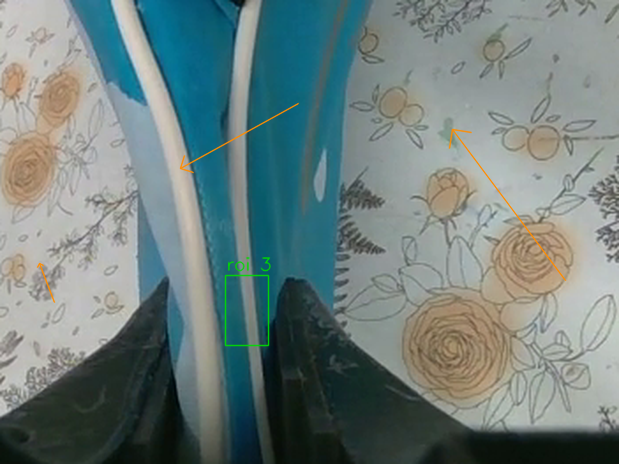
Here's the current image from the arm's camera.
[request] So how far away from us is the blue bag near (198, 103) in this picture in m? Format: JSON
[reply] {"estimate_m": 0.092}
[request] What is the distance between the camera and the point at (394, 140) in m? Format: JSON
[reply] {"estimate_m": 0.304}
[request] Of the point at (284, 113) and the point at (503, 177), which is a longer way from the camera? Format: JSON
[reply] {"estimate": "point at (503, 177)"}
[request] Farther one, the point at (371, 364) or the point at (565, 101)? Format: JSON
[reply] {"estimate": "point at (565, 101)"}
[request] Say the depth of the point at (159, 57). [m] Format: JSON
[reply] {"estimate_m": 0.092}
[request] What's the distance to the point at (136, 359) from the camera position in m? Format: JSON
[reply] {"estimate_m": 0.099}
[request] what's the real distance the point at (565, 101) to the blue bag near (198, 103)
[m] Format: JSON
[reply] {"estimate_m": 0.217}
